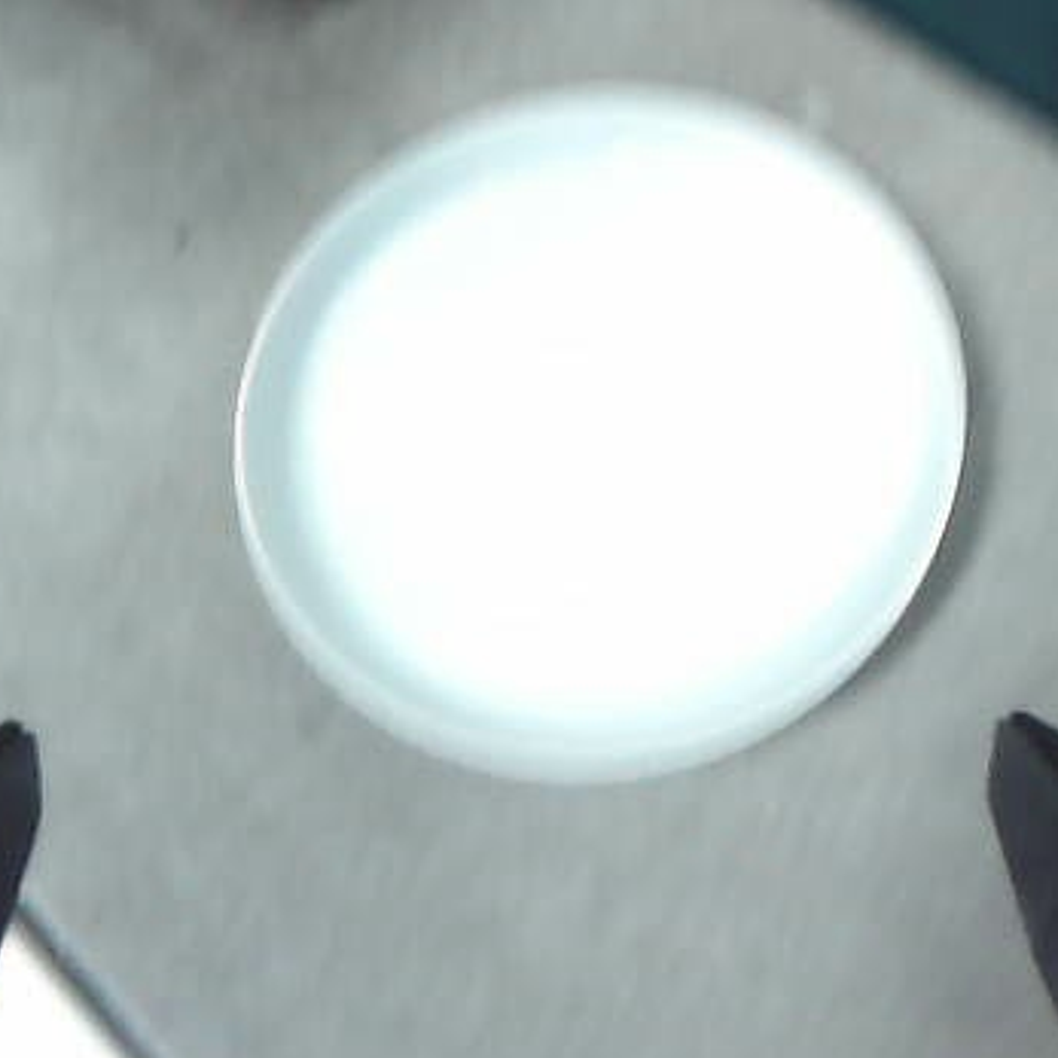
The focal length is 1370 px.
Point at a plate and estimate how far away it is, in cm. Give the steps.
Position in the image: (602, 419)
Edge pixels: (236, 434), (961, 434)
Size in the image = 961 − 236 = 725 px
Real size ≈ 18.5 cm
Depth = focal length × real size / size in the image = 1370 × 18.5 / 725 = 35.0 cm
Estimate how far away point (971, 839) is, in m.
0.316
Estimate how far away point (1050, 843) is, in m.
0.109
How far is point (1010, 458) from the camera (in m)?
0.345
